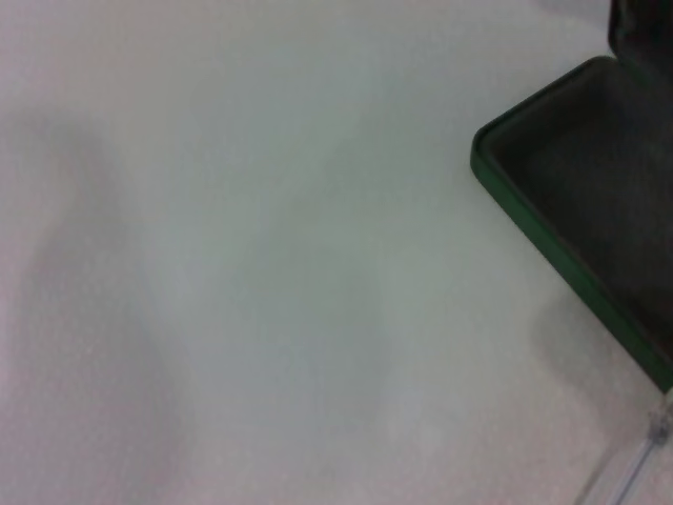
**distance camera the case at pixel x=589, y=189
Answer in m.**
Around 0.224m.

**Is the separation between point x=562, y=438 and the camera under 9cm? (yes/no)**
No.

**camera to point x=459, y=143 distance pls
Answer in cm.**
Around 25.1cm.

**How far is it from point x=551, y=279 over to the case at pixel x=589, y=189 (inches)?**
Around 1.3in.

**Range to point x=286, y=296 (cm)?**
Around 23.4cm.

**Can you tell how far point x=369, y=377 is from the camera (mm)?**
Around 218mm.

